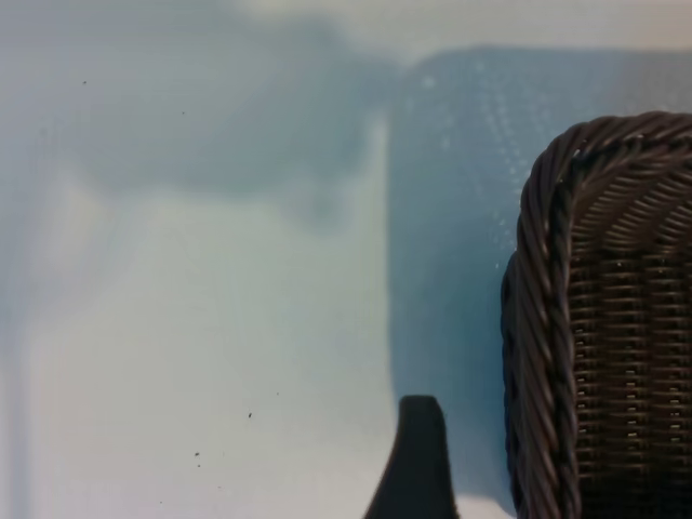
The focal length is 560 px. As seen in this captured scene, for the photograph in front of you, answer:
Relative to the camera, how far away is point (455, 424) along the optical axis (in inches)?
6.98

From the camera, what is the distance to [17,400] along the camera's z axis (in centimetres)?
16.2

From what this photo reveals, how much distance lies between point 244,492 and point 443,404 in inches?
2.61

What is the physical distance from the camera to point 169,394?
0.548ft

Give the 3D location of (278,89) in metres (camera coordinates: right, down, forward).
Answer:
(-0.023, -0.048, 0.173)

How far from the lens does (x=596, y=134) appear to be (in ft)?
0.457

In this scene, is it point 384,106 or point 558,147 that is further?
point 384,106

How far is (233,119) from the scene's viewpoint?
0.560 ft

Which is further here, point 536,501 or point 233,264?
point 233,264

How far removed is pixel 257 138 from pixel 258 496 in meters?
0.109

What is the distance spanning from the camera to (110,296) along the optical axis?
0.165 meters

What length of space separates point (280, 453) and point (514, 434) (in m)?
0.070

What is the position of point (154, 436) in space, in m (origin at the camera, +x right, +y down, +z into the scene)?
(-0.059, 0.057, 0.166)

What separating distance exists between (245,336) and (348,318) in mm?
32

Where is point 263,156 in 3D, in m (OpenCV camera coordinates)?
(-0.027, -0.027, 0.172)

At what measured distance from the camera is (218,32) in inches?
6.70

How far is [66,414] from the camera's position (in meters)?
0.163

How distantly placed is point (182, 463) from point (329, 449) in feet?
0.144

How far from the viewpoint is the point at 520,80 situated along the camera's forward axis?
0.183m

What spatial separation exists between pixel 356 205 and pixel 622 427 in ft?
0.345
